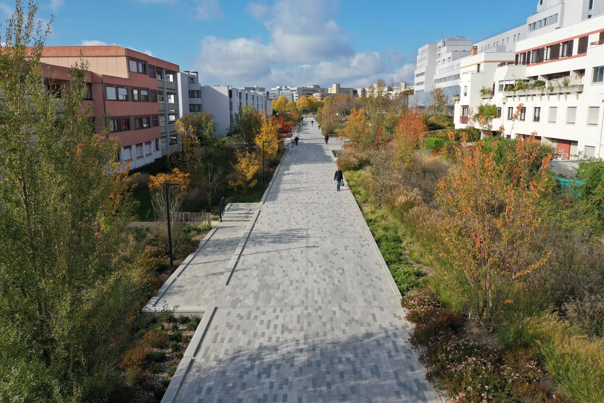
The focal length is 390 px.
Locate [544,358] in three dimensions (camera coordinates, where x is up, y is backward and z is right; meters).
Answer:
(-2.69, -6.68, 4.15)

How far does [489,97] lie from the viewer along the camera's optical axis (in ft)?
123

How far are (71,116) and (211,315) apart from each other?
5.42m

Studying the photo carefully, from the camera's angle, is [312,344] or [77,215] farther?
[312,344]

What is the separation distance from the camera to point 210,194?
22.0 m

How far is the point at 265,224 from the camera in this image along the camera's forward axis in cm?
1661

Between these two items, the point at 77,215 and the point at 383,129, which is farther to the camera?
the point at 383,129

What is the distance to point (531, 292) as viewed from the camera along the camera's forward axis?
849 centimetres

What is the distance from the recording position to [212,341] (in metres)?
7.99

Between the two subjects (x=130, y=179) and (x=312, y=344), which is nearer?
(x=312, y=344)

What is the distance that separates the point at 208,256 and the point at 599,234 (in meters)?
13.1

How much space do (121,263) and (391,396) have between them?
15.7 feet

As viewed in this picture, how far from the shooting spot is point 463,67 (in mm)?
47438

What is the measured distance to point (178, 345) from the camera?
8.04 m

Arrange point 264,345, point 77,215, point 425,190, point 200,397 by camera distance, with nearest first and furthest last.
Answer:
point 77,215 < point 200,397 < point 264,345 < point 425,190

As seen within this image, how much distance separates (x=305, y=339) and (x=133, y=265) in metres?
3.83

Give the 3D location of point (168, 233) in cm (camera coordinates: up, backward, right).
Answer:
(-103, -1236, -422)

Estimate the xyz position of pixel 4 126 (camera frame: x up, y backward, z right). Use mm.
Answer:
(864, -4508, -3437)

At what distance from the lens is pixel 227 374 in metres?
6.93

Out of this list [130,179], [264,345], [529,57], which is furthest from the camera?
[529,57]

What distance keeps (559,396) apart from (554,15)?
60.2 meters

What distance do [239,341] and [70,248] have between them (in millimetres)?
4043

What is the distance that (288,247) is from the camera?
1369 centimetres
